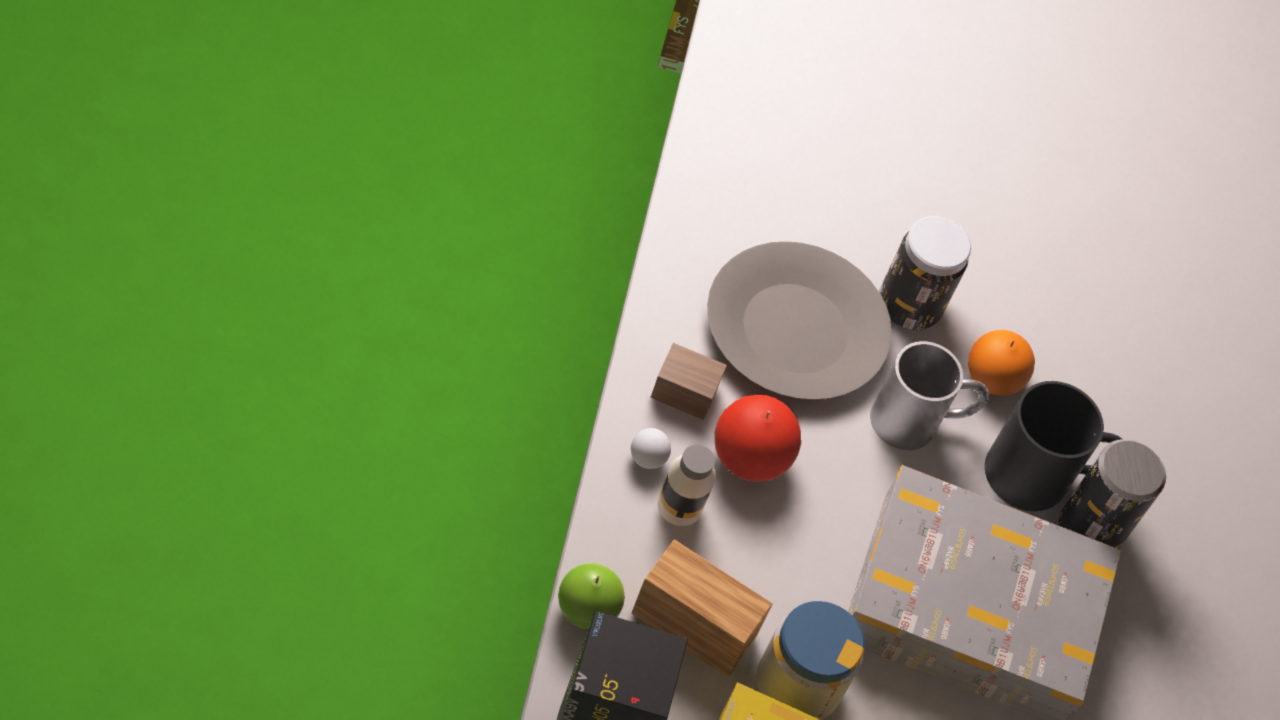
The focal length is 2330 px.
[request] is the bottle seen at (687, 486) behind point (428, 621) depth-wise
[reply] nope
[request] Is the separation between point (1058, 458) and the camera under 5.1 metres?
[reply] yep
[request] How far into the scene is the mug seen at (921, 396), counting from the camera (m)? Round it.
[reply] 2.2
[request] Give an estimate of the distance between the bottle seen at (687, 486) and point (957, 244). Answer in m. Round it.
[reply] 0.4
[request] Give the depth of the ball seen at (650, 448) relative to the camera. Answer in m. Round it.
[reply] 2.2
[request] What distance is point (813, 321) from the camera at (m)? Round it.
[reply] 2.3
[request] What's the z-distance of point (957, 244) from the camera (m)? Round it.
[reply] 2.3
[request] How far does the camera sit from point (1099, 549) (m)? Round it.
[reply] 2.2
